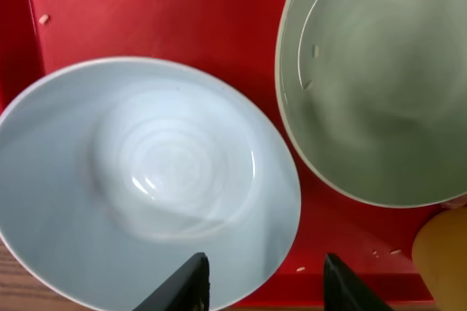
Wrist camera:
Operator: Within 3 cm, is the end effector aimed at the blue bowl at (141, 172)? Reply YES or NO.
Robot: NO.
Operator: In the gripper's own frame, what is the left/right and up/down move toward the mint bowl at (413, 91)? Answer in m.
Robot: right 0.077, up 0.039
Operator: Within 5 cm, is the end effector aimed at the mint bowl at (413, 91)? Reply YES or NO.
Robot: NO.
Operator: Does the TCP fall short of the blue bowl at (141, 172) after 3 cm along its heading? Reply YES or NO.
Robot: YES.
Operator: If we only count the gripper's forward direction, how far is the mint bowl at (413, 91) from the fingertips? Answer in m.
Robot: 0.085
